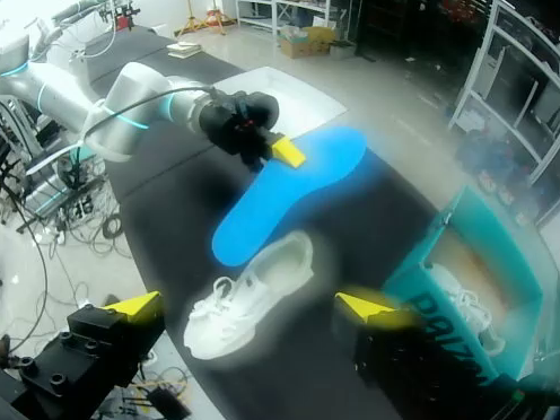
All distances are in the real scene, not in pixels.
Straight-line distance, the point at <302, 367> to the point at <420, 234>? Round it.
42 cm

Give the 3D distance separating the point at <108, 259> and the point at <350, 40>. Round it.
398 cm

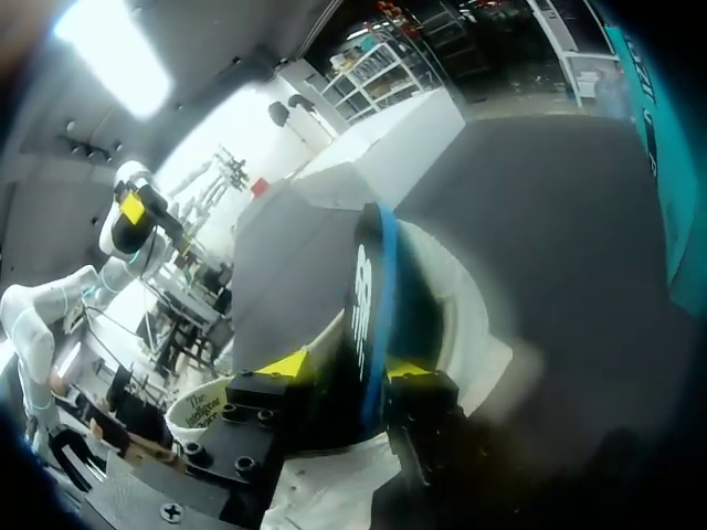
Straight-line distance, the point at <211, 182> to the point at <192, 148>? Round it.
240 cm

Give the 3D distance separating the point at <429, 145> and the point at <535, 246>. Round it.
28 cm

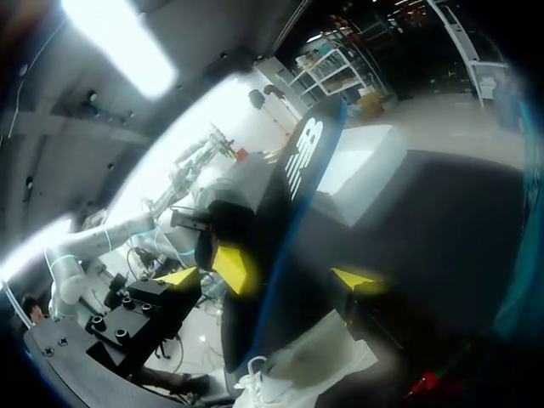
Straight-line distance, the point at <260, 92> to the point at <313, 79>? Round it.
142 cm

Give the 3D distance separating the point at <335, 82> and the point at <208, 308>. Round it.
453 cm

